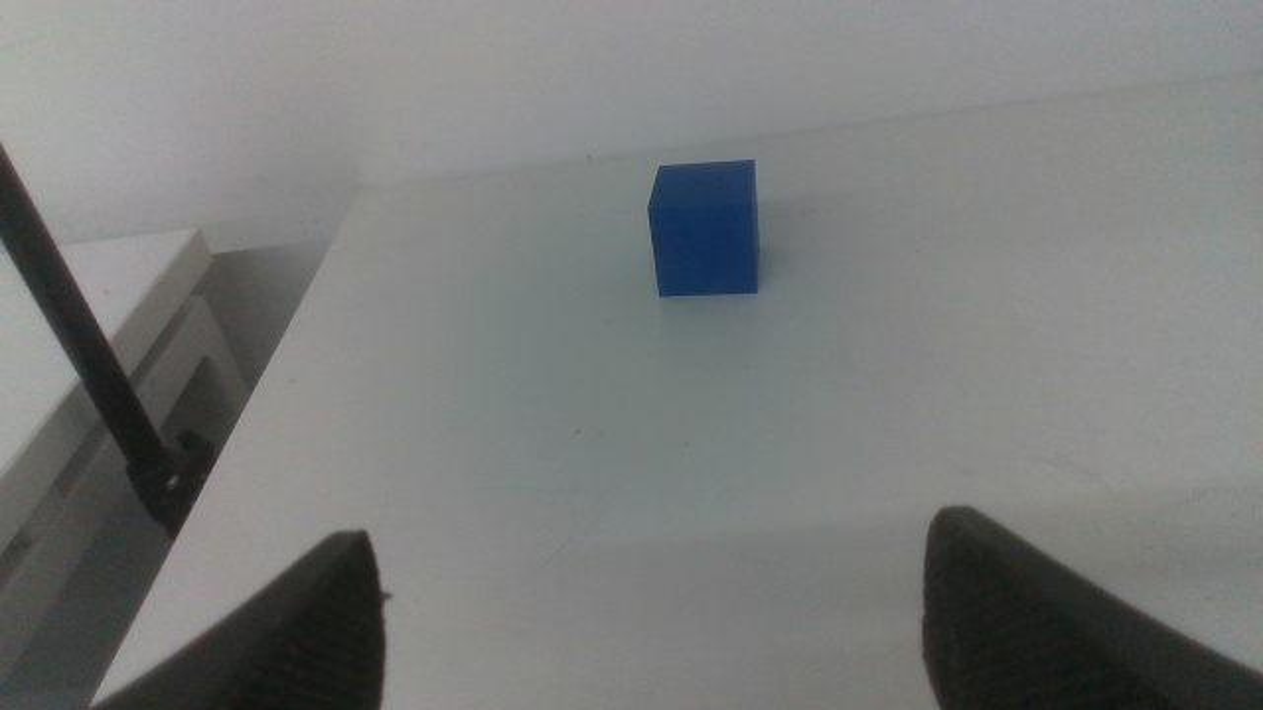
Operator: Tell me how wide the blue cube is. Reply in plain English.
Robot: Something like 4.9 cm.
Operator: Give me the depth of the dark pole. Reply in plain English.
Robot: Roughly 41.0 cm from the viewpoint.
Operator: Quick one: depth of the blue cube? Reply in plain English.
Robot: Roughly 40.8 cm.
